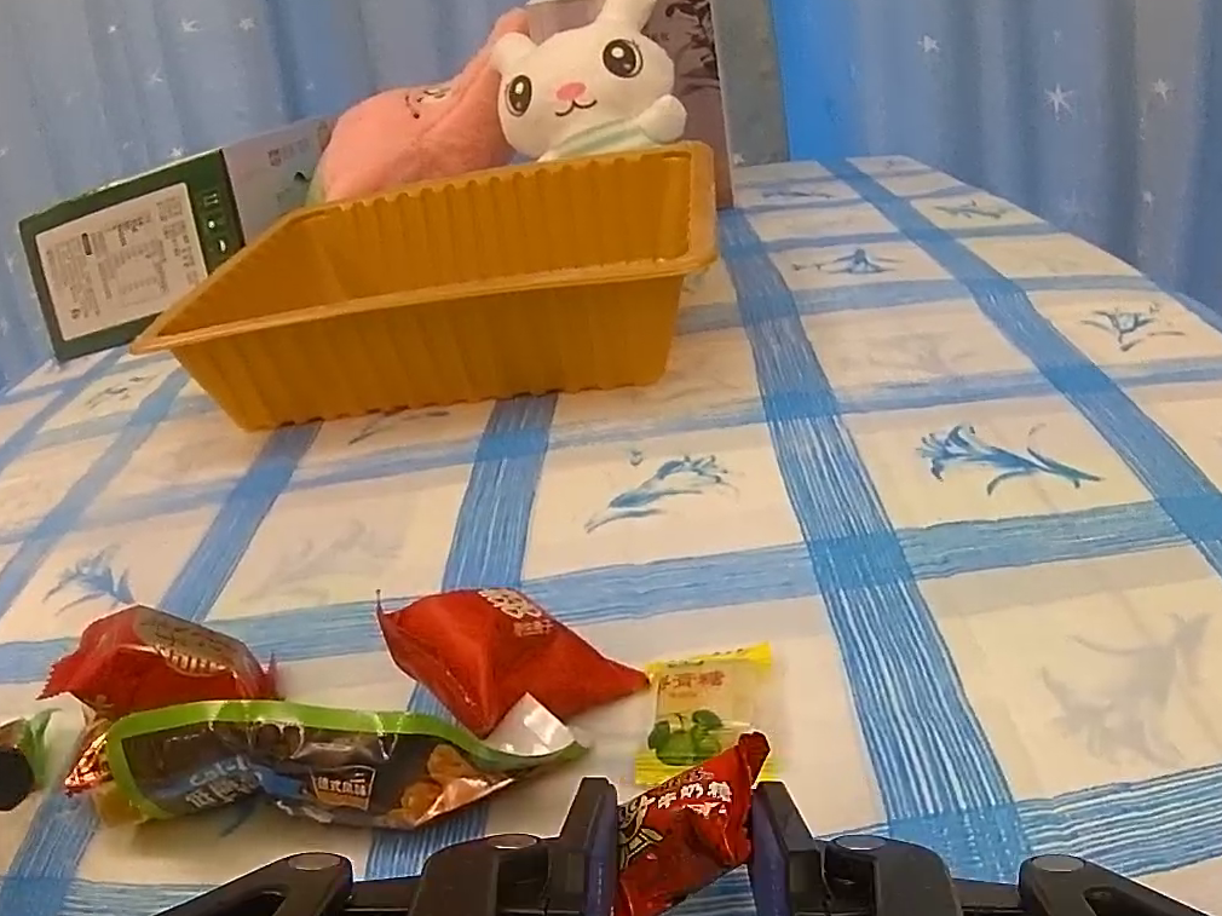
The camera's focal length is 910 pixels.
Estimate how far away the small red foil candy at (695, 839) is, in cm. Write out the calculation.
True size ≈ 1.7 cm
Opposite edges: (661, 783), (718, 876)
Size in pixels = √((718 - 661)² + (876 - 783)²) = 109 px
Depth = focal length · true size / size in pixels = 910 · 1.7 / 109 = 14.2 cm
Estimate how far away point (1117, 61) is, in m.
0.668
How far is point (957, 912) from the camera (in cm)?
7.8
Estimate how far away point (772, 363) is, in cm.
39.4
